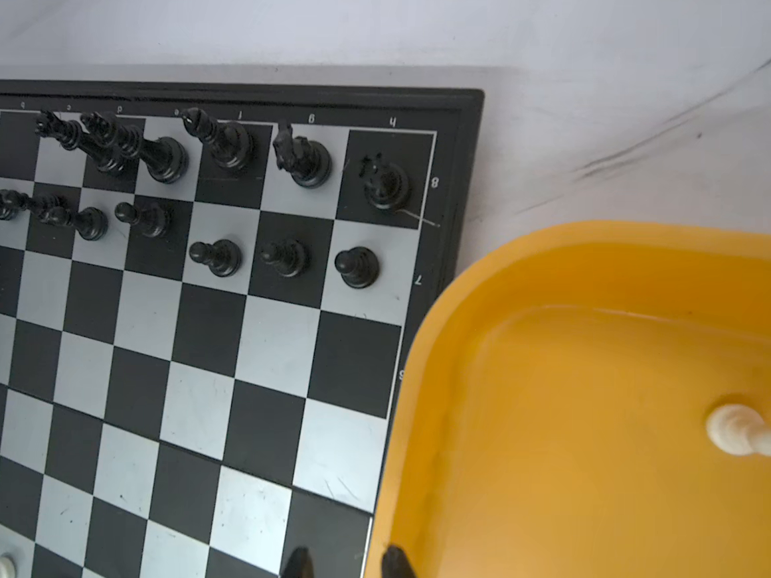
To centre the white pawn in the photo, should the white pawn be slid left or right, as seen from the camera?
left
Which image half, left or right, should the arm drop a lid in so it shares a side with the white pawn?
right
